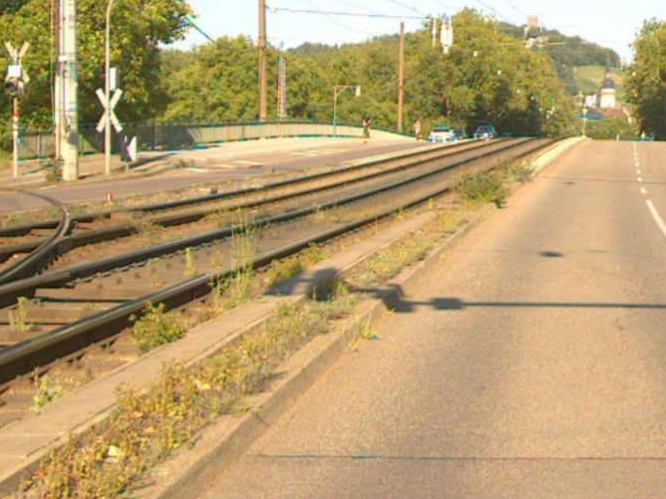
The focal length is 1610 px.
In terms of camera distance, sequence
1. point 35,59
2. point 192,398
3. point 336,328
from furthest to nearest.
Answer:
point 35,59 → point 336,328 → point 192,398

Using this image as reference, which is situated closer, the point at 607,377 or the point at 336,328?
the point at 607,377

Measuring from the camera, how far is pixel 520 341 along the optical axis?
12527 mm

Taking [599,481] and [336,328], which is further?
[336,328]

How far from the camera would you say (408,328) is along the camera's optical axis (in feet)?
44.3

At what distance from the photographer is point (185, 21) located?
68519 millimetres

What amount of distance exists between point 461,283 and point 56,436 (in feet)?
34.4

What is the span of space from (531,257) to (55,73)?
3401cm

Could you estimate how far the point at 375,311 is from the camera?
44.2ft

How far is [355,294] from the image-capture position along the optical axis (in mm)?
14805

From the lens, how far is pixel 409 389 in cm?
1015

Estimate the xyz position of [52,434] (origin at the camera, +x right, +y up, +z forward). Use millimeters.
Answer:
(-1212, -769, 7430)

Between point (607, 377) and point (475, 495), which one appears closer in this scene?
point (475, 495)

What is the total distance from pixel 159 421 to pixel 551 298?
27.7 feet

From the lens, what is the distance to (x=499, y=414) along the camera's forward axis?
9.15 metres

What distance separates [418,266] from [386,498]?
35.7 ft

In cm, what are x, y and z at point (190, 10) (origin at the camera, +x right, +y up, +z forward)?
(-581, 942, 6763)

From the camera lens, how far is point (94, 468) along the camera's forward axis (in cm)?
680

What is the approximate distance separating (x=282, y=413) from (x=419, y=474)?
1499 mm

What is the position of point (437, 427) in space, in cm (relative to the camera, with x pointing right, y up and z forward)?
(57, -92, 884)

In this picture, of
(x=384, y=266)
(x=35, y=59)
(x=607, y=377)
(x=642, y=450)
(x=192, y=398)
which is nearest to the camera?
(x=642, y=450)

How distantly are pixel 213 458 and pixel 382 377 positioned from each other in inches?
131

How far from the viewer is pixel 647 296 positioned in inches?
625
